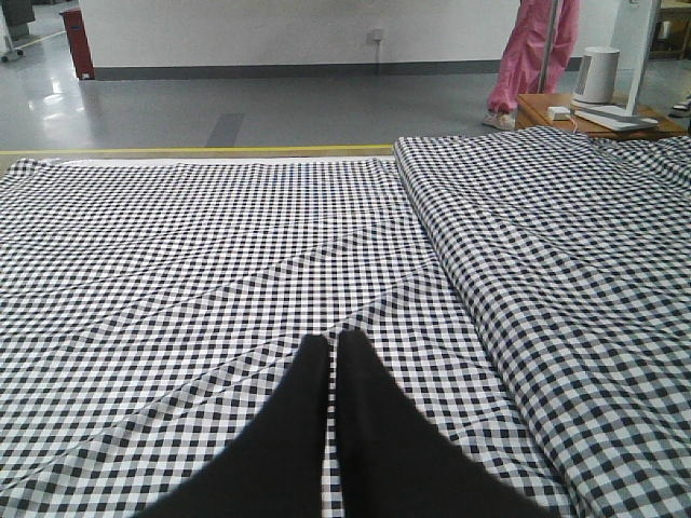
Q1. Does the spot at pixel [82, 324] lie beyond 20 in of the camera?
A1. yes

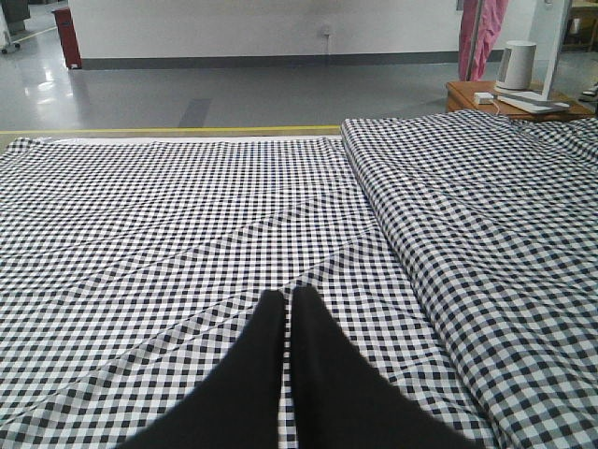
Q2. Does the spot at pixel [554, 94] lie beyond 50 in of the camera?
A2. yes

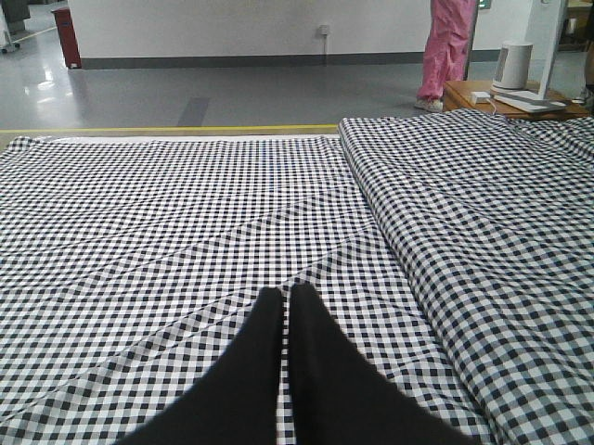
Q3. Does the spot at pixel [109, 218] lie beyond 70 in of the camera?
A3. no

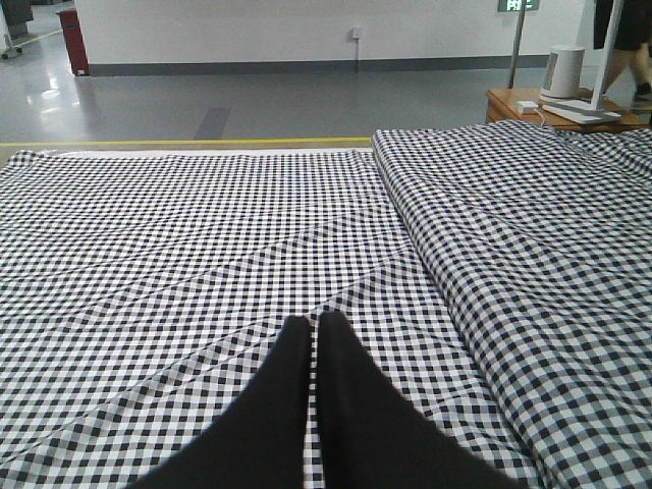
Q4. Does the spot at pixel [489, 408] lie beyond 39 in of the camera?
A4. no

